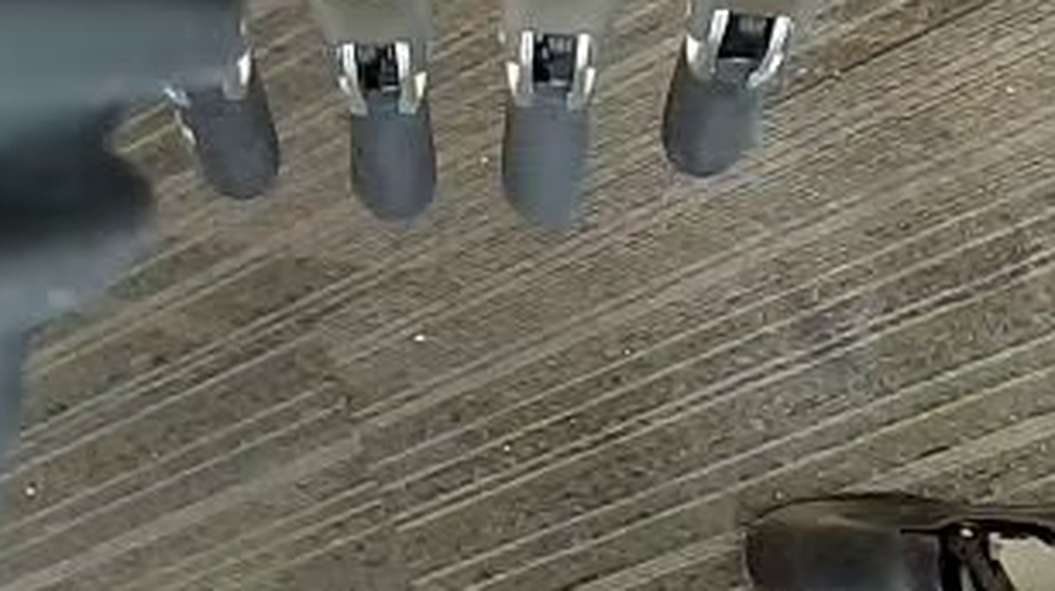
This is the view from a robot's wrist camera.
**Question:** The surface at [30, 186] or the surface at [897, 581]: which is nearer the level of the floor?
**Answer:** the surface at [897, 581]

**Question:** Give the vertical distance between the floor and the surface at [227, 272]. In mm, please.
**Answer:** 0 mm

